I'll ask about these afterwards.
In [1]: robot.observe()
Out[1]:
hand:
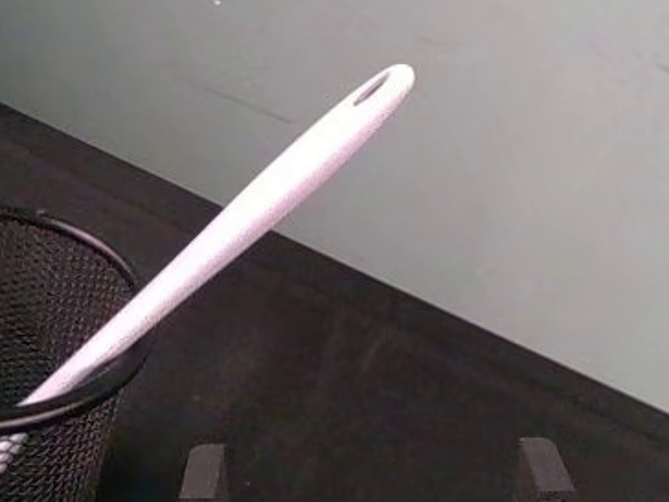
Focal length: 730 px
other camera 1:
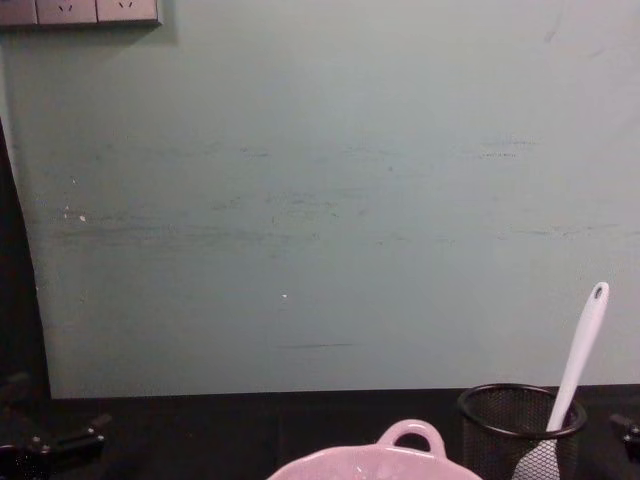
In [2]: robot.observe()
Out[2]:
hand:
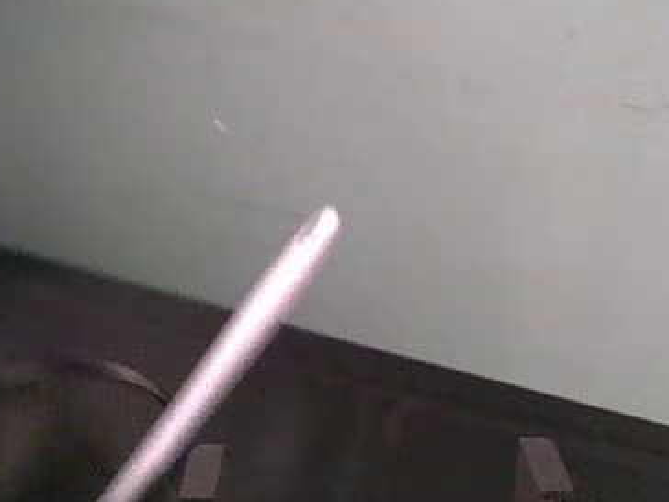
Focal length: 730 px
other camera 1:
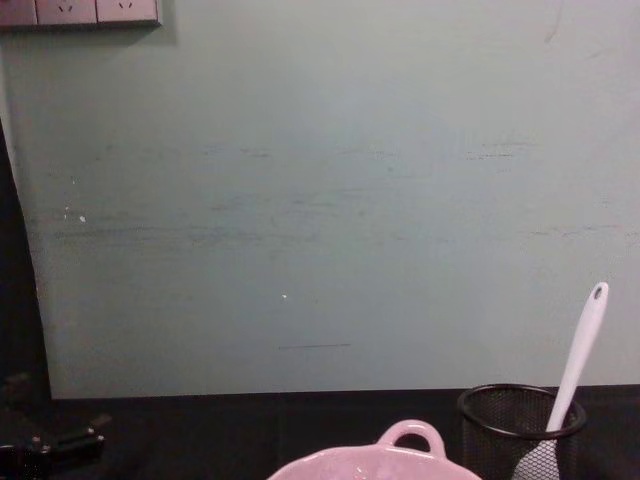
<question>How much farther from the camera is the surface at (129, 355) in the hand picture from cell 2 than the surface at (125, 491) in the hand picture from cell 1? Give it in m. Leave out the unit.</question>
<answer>0.17</answer>
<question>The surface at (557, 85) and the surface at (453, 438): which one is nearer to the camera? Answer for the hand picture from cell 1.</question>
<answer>surface at (453, 438)</answer>
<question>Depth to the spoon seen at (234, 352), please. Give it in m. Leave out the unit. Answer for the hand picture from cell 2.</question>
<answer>0.24</answer>
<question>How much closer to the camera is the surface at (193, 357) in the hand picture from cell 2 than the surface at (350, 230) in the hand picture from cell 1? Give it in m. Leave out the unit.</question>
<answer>0.33</answer>
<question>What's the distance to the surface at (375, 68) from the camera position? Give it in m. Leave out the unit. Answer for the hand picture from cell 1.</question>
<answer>0.70</answer>
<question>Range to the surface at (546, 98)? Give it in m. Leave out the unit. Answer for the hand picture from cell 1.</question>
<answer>0.66</answer>
